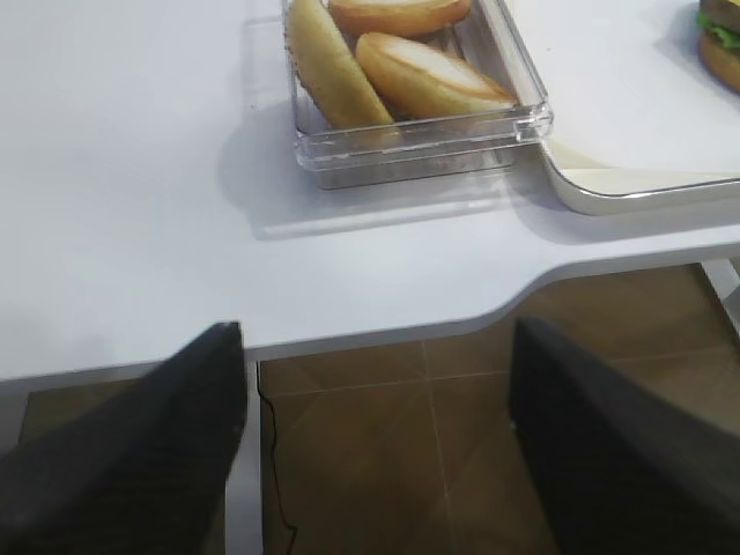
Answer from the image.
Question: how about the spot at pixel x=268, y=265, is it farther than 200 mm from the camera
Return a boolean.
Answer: True

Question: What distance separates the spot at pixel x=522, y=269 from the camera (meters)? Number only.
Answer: 0.299

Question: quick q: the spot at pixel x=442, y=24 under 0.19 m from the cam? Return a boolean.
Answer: False

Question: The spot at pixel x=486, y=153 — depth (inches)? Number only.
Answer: 13.1

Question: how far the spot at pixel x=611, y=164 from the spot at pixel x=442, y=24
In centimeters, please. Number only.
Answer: 13.4

